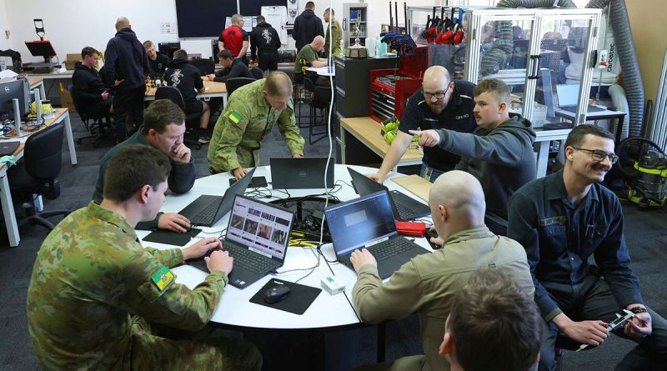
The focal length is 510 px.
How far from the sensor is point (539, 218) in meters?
2.18

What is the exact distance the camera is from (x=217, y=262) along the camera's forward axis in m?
2.06

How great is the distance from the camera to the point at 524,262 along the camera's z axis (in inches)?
66.8

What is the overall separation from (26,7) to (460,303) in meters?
10.5

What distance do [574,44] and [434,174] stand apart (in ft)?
7.83

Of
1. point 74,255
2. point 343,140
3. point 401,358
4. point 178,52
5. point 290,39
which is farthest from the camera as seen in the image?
point 290,39

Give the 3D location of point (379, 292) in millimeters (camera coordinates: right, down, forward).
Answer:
(155, 357, 1710)

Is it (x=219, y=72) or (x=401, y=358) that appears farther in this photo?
(x=219, y=72)

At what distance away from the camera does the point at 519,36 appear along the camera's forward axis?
443 centimetres

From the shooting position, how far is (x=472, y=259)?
1.59 meters

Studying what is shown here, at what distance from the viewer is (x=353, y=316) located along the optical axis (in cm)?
182

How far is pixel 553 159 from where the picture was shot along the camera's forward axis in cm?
555

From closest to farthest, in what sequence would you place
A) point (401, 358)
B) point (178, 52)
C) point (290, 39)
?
point (401, 358) < point (178, 52) < point (290, 39)

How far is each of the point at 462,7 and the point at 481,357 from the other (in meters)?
3.60

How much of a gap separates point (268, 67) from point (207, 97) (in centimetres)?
239

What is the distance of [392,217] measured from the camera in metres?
2.35

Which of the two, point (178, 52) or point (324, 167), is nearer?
point (324, 167)

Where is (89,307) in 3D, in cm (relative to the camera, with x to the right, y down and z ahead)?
(-76, 38, 160)

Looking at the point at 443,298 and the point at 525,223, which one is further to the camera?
the point at 525,223

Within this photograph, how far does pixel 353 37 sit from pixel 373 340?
650cm

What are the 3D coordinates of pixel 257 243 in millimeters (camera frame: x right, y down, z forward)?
(-329, 252, 2203)

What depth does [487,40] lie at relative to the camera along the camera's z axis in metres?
4.28

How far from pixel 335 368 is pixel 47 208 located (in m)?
3.60
